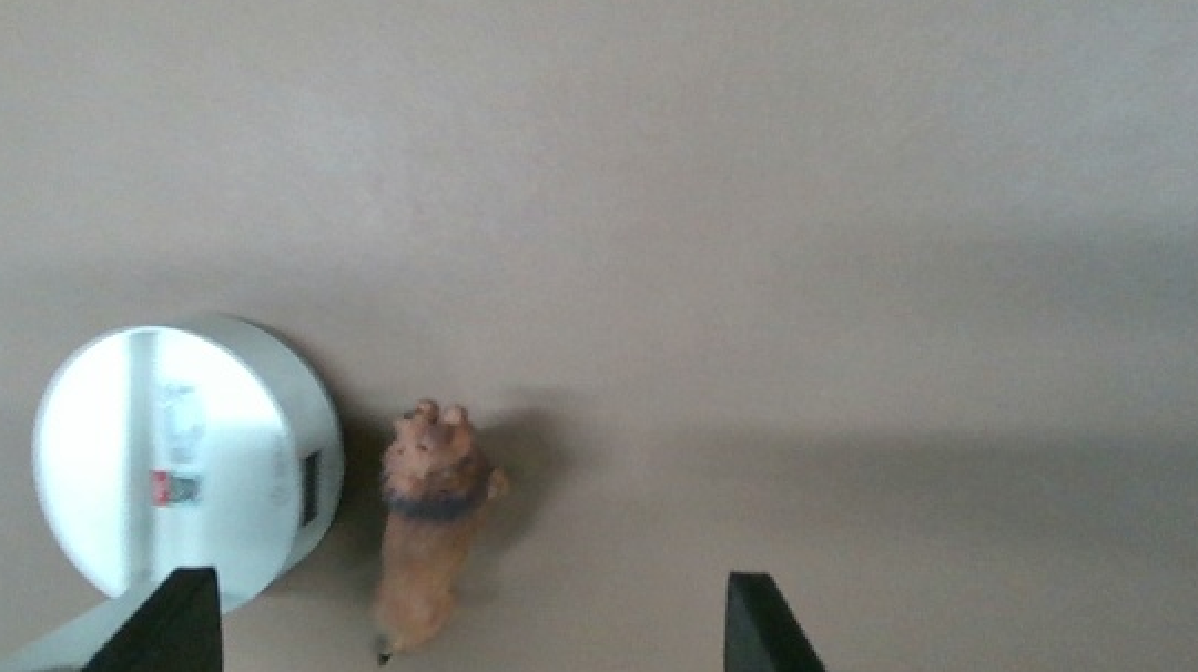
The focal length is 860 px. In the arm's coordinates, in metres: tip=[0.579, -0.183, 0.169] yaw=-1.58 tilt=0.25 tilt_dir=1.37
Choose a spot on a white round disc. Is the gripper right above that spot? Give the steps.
White round disc: at (178, 455)
Going straight down, the gripper lands at: (607, 442)
Offset right in the image ~ -0.167 m
Offset up in the image ~ -0.006 m
Image right, in the arm's axes = (cos(yaw), sin(yaw)) = (cos(-1.58), sin(-1.58)) = (-0.009, -1.000)
Image up, in the arm's axes = (-sin(yaw), cos(yaw)) = (1.000, -0.009)
Move = offset right * image right + offset up * image up = -0.167 * (-0.009, -1.000) + (-0.006) * (1.000, -0.009) = (-0.004, 0.167) m
Goal = tip + move = (0.579, -0.183) + (-0.004, 0.167) = (0.575, -0.016) m
Length of the move = sqrt((-0.004)**2 + 0.167**2) = 0.167 m
Lined up (within 0.02 m)? 0.167 >= 0.02, so no
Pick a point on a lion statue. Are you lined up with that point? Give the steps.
Lion statue: at (429, 522)
Going straight down, the gripper lands at: (607, 442)
Offset right in the image ~ -0.048 m
Offset up in the image ~ -0.013 m
Image right, in the arm's axes = (cos(yaw), sin(yaw)) = (cos(-1.58), sin(-1.58)) = (-0.009, -1.000)
Image up, in the arm's axes = (-sin(yaw), cos(yaw)) = (1.000, -0.009)
Move = offset right * image right + offset up * image up = -0.048 * (-0.009, -1.000) + (-0.013) * (1.000, -0.009) = (-0.013, 0.048) m
Goal = tip + move = (0.579, -0.183) + (-0.013, 0.048) = (0.566, -0.135) m
Length of the move = sqrt((-0.013)**2 + 0.048**2) = 0.050 m
Lined up (within 0.02 m)? 0.050 >= 0.02, so no
